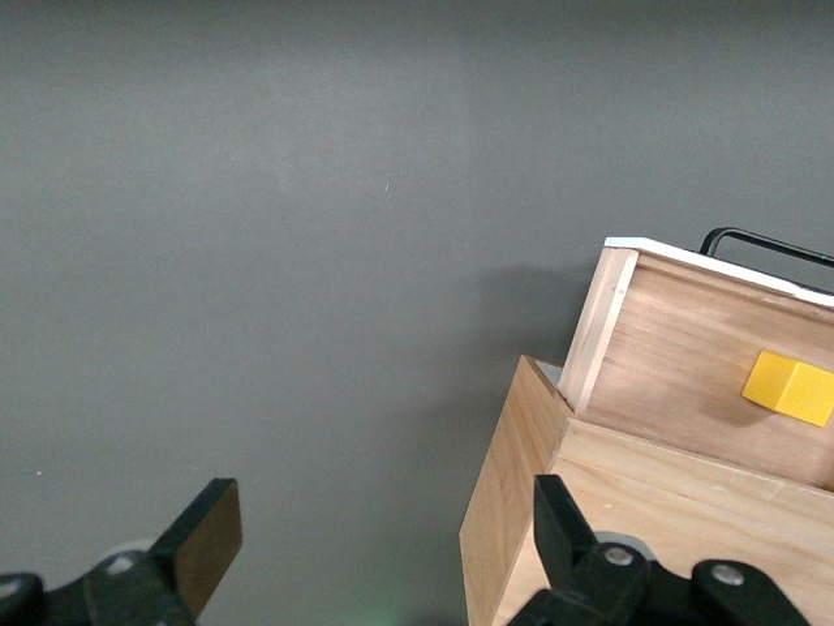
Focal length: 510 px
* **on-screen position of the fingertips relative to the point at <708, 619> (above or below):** above
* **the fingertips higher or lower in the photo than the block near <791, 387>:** lower
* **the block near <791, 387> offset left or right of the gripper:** right 338 mm
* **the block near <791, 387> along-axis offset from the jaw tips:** 279 mm
